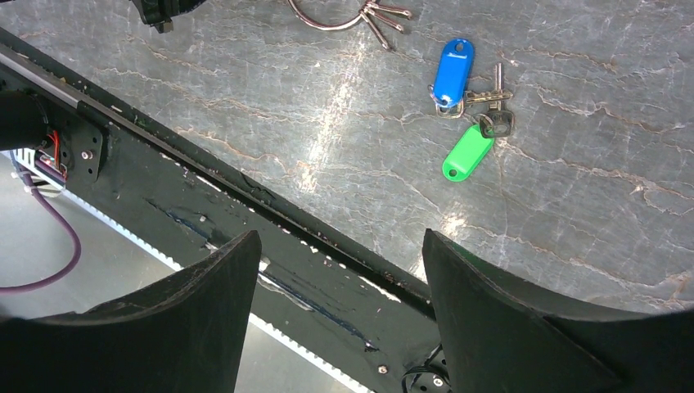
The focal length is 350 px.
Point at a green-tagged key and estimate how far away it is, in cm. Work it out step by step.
Pixel: (467, 153)
Endpoints: (447, 179), (481, 135)
Size in the image = √((481 - 447)² + (179 - 135)²) = 56 px
Actual size ≈ 4.1 cm
Distance = focal length × actual size / size in the image = 350 × 4.1 / 56 = 25.6 cm
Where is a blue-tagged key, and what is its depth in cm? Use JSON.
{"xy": [452, 72], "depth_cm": 25.4}
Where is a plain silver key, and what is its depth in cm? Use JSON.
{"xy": [489, 97], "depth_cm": 25.2}
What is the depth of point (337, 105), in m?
0.295
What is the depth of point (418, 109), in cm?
27.5
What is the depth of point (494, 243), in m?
0.285
